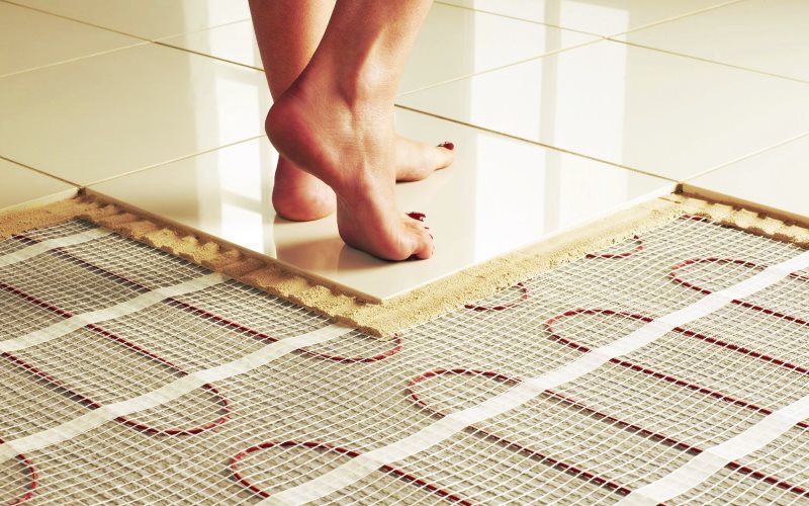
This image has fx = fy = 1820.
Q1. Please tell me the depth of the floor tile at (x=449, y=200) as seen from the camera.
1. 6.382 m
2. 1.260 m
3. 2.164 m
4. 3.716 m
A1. 3.

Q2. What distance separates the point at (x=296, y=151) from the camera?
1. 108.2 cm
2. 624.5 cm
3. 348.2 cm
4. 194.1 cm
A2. 4.

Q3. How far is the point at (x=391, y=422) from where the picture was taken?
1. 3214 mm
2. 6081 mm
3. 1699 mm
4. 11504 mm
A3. 3.

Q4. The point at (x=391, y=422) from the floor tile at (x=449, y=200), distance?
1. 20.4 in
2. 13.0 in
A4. 1.

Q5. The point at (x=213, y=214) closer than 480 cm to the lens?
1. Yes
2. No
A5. 1.

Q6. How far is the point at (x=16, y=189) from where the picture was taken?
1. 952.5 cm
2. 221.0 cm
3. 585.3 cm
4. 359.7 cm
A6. 2.

